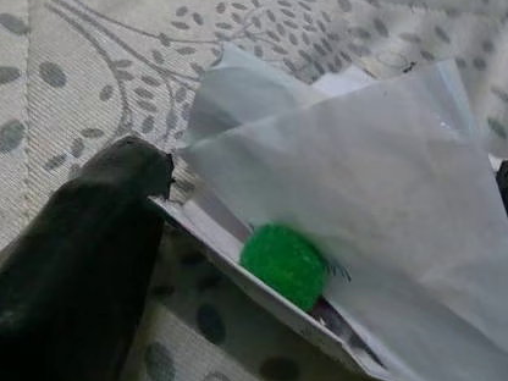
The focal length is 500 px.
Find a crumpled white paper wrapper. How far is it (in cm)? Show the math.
Position in the image: (379, 221)
Edge pixels: (331, 304), (476, 134)
Apparent span = sqrt((476 - 331)^2 + (304 - 134)^2) = 223 px
True span ≈ 3.9 cm
Distance from the camera = focal length * true span / apparent span = 500 * 3.9 / 223 = 8.7 cm
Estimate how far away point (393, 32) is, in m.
0.157
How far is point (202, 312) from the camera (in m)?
0.092
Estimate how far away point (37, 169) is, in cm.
9.5
